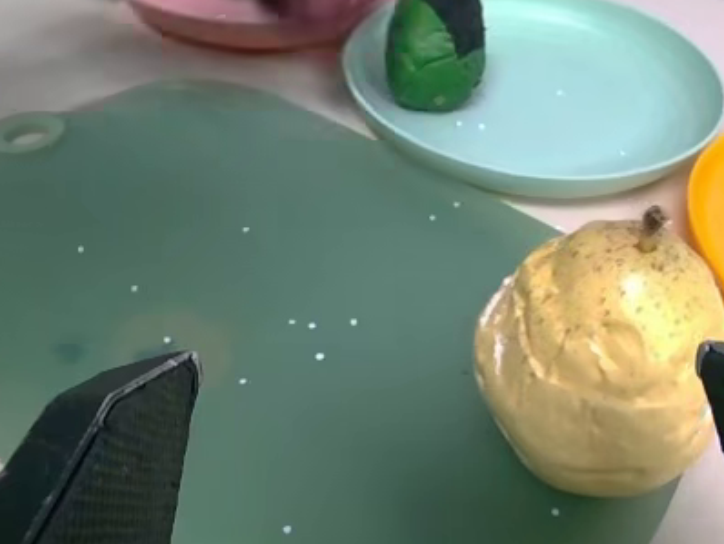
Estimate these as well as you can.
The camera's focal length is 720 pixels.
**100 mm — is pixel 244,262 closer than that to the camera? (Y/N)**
N.

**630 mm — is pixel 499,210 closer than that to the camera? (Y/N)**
Y.

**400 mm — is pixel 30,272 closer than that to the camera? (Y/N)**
Y.

